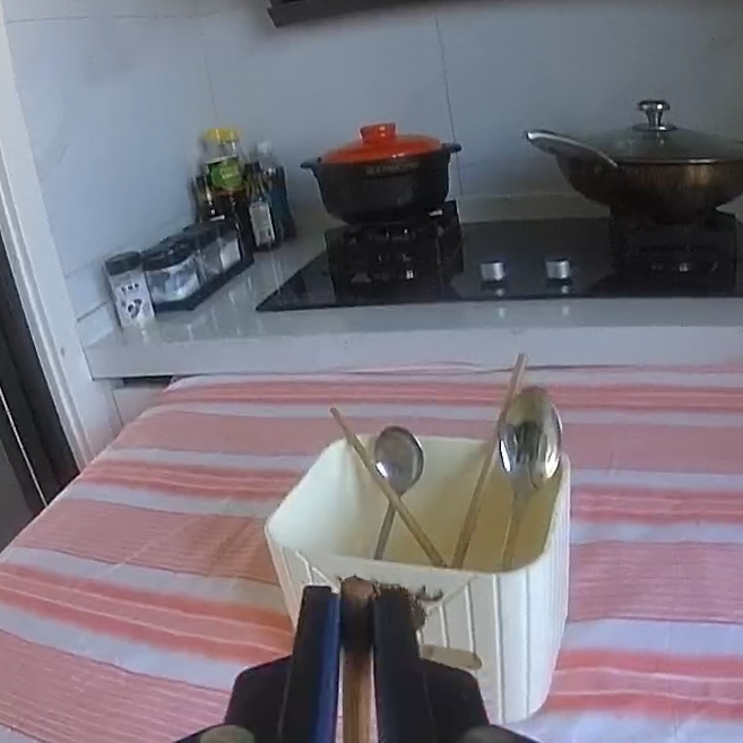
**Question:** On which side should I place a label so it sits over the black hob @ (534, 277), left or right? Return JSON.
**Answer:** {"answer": "right"}

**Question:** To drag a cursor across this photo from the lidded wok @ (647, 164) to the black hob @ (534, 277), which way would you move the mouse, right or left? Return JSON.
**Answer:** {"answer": "left"}

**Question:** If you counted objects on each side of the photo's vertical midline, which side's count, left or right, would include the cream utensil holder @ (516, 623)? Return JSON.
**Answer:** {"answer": "right"}

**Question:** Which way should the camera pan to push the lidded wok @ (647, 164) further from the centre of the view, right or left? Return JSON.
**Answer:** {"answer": "left"}

